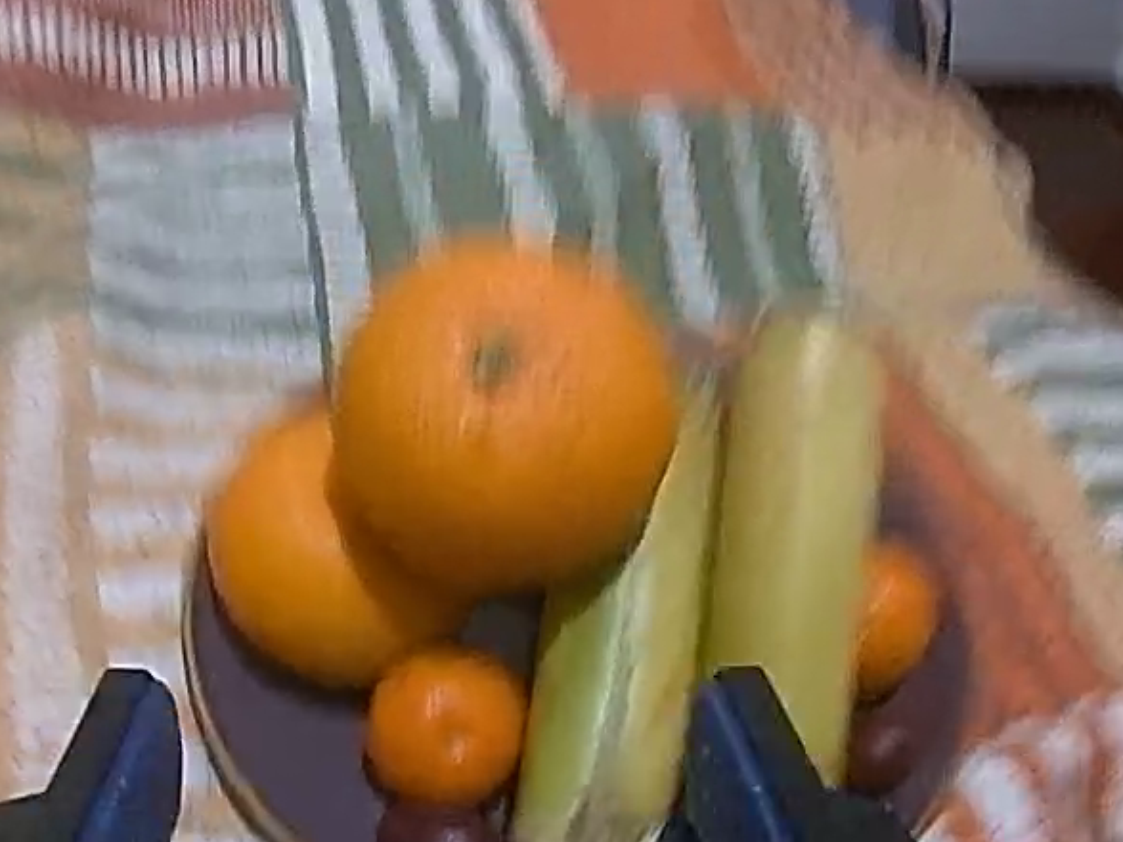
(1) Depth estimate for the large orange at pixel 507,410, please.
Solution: around 8.2 in
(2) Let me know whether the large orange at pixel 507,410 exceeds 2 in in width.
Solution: yes
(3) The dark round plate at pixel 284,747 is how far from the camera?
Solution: around 9.7 in
